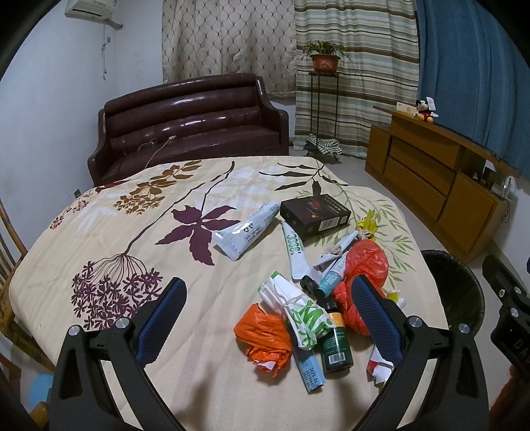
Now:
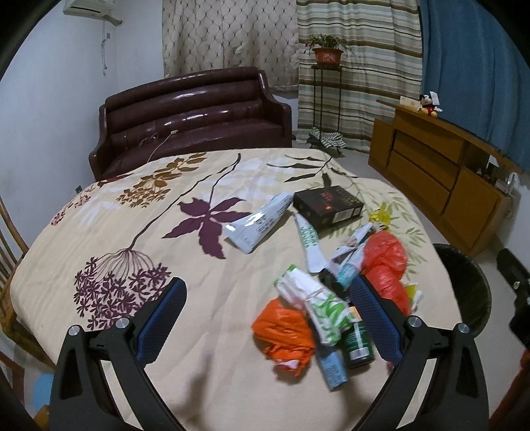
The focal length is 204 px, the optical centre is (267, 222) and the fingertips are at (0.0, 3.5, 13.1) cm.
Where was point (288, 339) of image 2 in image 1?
[266, 342]
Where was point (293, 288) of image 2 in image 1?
[274, 294]
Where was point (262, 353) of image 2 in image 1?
[244, 355]
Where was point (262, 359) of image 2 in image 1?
[244, 361]
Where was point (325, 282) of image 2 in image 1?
[307, 288]
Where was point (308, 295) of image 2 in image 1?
[287, 301]
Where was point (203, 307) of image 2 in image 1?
[191, 311]
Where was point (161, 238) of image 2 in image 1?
[154, 244]
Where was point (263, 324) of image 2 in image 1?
[243, 327]
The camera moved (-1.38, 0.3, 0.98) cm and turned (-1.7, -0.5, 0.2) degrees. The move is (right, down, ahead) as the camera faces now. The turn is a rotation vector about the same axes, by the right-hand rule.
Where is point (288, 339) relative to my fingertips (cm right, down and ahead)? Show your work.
In image 1: (266, 342)
Lens distortion: too large to triangulate
Depth: about 12.4 cm
Right of the camera: about 1.4 cm
Down from the camera: about 8.1 cm
Offset = (right, down, depth) - fingertips = (1.4, 8.1, 12.4) - (0.0, 3.5, 13.1) = (1.4, 4.6, -0.7) cm
Between the fingers? no
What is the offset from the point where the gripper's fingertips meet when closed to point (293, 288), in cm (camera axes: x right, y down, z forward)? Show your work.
In image 1: (274, 294)
Lens distortion: small
Corrected for the turn = (274, 294) rotated by (1.7, 0.5, -0.2) degrees = (276, 287)
Disparity in x = 276 - 293 = -17 px
Pixels from centre = 276 - 267 = 9 px
Depth = (focal length * move right - pixels from centre * move ahead) / disparity = (204 * (-1.38) - 9 * 0.98) / (-17) = (-281.52 - 8.82) / (-17) = -290.34 / (-17) = 17.1 cm
Right of the camera: about 2.2 cm
Down from the camera: about 5.7 cm
Offset = (right, down, depth) - fingertips = (2.2, 5.7, 17.1) - (0.0, 3.5, 13.1) = (2.2, 2.2, 4.0) cm
Between the fingers? no
